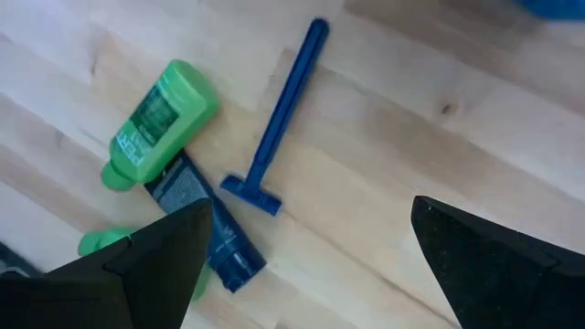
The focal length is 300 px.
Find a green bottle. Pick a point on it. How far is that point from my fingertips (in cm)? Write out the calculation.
Where the fingertips would meet: pixel (319, 213), depth ≈ 10.9 cm
Green bottle: pixel (179, 104), depth ≈ 16.7 cm
Forward = object depth − fingertip depth = 16.7 − 10.9 = 5.8 cm
Right of the fingertips ≈ -7.3 cm
Down from the fingertips ≈ -5.2 cm
Total distance = √(forward² + right² + down²) = √(5.8² + (-7.3)² + (-5.2)²) = 10.7 cm
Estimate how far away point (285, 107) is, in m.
0.165
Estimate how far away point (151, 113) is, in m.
0.173
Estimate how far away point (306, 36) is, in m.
0.160
